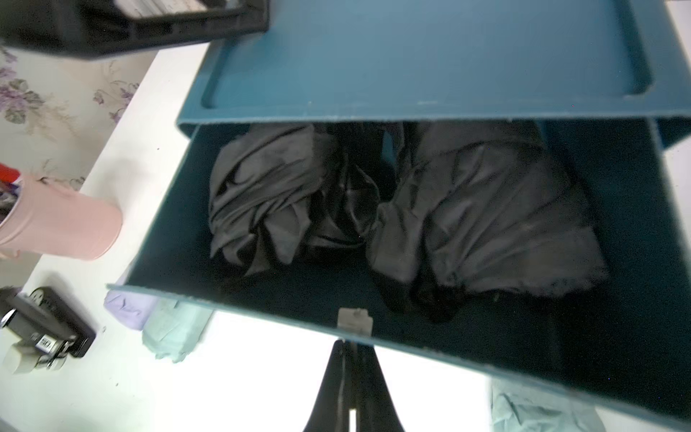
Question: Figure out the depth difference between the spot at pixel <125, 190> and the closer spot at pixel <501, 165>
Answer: 32.0 cm

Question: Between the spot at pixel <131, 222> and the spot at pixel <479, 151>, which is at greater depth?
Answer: The spot at pixel <131, 222>

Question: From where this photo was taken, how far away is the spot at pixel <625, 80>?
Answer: 7.2 cm

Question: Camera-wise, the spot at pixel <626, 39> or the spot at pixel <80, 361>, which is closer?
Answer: The spot at pixel <626, 39>

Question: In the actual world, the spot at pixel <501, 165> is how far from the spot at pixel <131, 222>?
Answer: 49.3 cm

